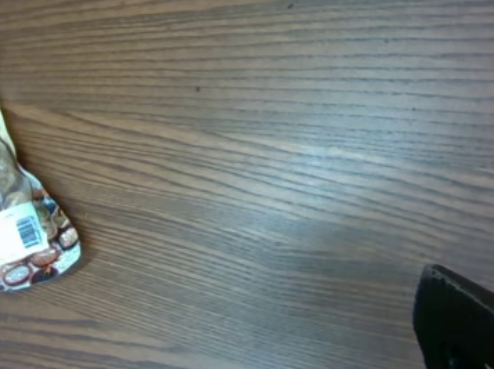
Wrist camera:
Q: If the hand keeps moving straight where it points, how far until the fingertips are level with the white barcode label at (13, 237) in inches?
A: Something like 8.2 in.
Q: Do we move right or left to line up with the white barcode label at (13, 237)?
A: From what I can see, left.
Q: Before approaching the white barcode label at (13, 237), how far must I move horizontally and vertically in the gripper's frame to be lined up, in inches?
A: The gripper should go 5.6 in left and 6.1 in down.
